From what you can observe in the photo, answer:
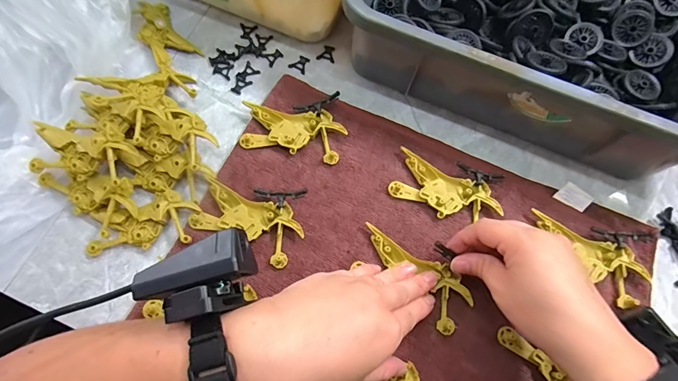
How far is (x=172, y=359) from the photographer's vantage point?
0.701ft

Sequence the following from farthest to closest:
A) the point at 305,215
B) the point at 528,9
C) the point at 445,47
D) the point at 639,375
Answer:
the point at 528,9 → the point at 305,215 → the point at 445,47 → the point at 639,375

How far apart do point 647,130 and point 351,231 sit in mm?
251

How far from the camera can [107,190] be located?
0.325m

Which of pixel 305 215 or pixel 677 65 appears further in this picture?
pixel 677 65

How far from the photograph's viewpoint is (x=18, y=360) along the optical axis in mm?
240

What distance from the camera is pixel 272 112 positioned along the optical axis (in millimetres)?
378

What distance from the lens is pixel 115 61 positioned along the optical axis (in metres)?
0.375

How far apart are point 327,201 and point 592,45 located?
0.328 metres

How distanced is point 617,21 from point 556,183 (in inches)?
7.95

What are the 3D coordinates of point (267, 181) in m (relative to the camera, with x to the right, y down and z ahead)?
(-0.070, -0.008, 0.360)

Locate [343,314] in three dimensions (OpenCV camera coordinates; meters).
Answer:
(0.002, 0.078, 0.237)

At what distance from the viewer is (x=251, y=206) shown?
34.5 cm

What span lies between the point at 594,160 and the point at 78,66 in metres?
0.516

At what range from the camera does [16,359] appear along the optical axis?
0.241 metres

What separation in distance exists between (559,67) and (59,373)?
0.472 m

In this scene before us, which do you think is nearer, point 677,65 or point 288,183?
point 288,183

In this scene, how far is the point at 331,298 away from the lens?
24.4 centimetres

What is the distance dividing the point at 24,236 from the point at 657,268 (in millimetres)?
580

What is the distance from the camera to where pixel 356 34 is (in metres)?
0.385

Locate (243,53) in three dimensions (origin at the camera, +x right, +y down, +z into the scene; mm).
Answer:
(-107, -153, 412)

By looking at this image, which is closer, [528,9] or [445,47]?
[445,47]

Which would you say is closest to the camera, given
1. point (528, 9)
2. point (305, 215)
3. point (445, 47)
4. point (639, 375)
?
point (639, 375)
